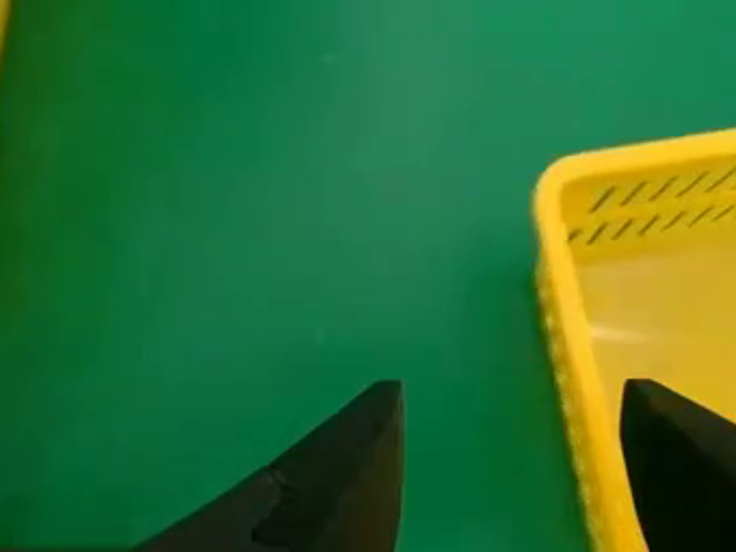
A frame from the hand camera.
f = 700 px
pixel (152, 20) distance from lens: 180 mm
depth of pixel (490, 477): 165 mm
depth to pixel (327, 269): 172 mm
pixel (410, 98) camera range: 180 mm
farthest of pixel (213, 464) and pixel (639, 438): pixel (213, 464)
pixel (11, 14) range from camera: 180 mm
